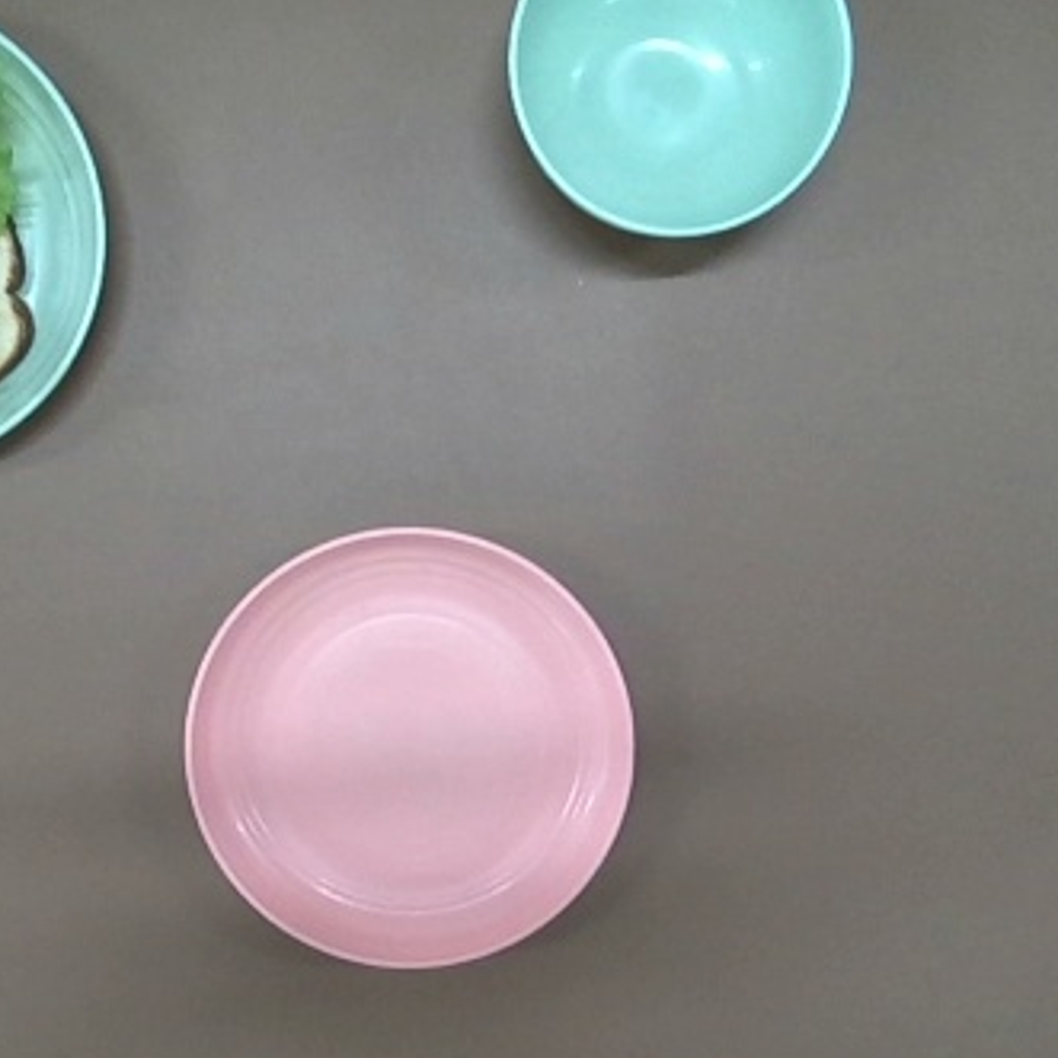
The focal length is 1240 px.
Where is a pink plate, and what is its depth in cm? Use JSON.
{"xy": [407, 733], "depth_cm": 57.0}
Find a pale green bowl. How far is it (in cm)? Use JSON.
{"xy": [685, 23], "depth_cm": 51.3}
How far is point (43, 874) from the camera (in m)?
0.582
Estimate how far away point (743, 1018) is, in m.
0.583
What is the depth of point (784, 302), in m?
0.542
